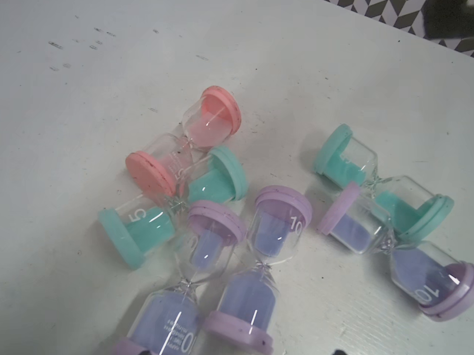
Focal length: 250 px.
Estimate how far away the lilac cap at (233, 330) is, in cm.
13.4
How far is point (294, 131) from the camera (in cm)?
25.3
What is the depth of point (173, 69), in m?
0.285
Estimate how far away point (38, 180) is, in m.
0.209
